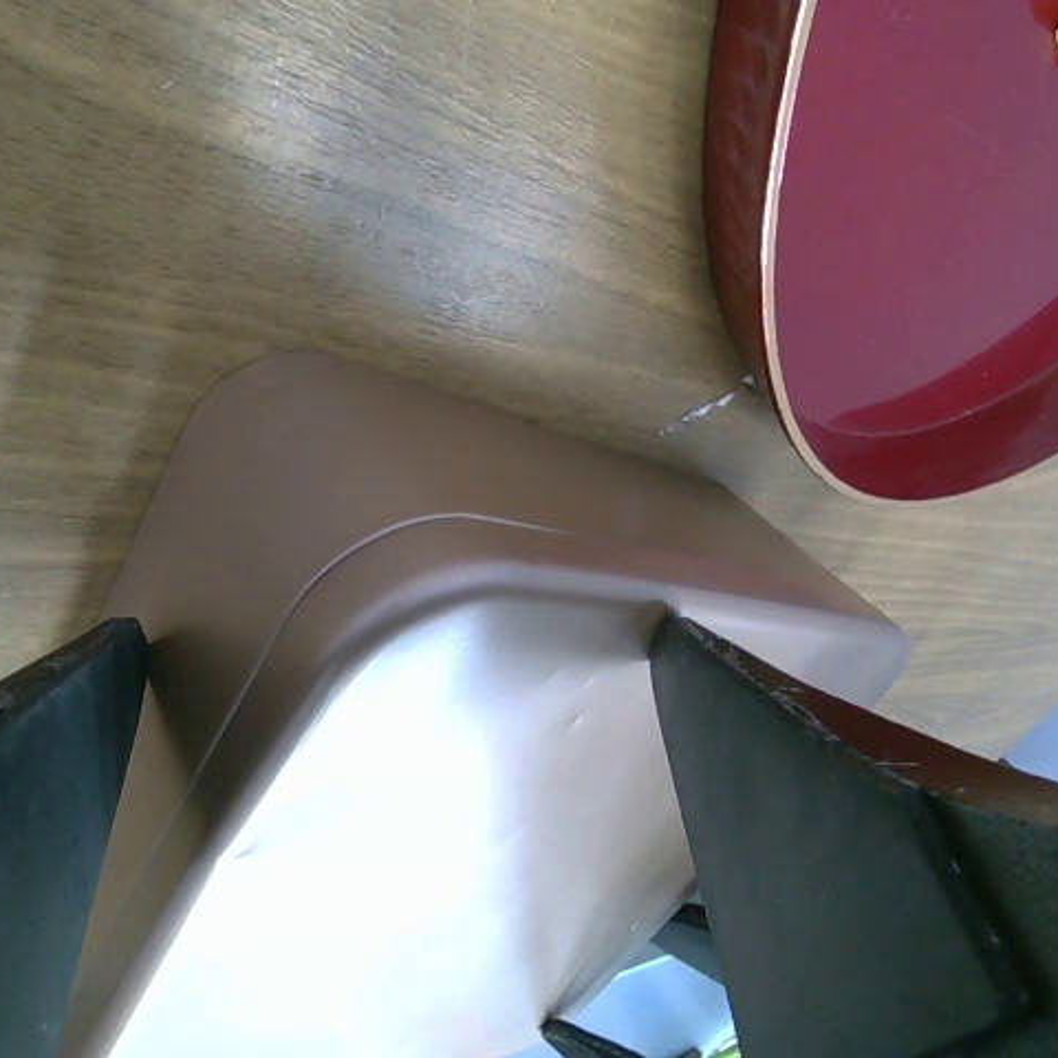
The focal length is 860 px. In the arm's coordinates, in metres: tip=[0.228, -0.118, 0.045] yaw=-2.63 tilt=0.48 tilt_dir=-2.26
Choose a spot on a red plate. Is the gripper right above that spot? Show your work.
Red plate: at (907, 153)
Spot straight below the gripper: (395, 627)
Offset right in the picture ≈ 0.149 m
Offset up in the picture ≈ 0.047 m
Picture right, in the arm's axes = (cos(yaw), sin(yaw)) = (cos(-2.63), sin(-2.63)) = (-0.872, -0.490)
Picture up, in the arm's axes = (-sin(yaw), cos(yaw)) = (0.490, -0.872)
Move = offset right × picture right + offset up × picture up = 0.149 × (-0.872, -0.490) + 0.047 × (0.490, -0.872) = (-0.107, -0.114) m
Target = tip + move = (0.228, -0.118) + (-0.107, -0.114) = (0.121, -0.232) m
Length of the move = √((-0.107)² + (-0.114)²) = 0.156 m
Lined up (within 0.02 m)? 0.156 ≥ 0.02, so no
